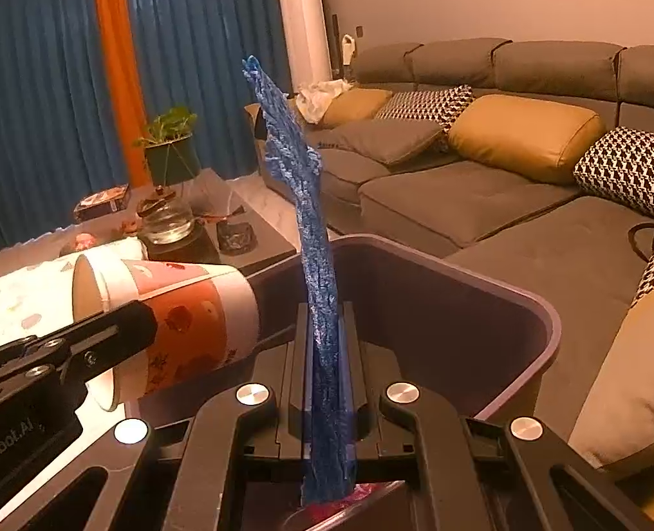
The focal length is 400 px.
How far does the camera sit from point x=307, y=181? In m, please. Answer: 0.14
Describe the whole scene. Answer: In the foreground, a black gripper holds a crumpled blue strip above a dark plastic bin, while another black gripper at the left is by some orange and white paper cups. A large sofa with tan and black-and-white patterned cushions fills the right side. Behind the bin are a table with a glass jar and other items, a green potted plant and blue curtains.
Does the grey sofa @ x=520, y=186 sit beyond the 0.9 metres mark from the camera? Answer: Yes.
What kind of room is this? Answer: A living room
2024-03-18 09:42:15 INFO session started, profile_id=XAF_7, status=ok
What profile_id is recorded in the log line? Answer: XAF_7
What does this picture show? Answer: A black gripper holds a crumpled strip of shiny blue material over a plastic bin in a living room, with paper cups held by another gripper at the left.
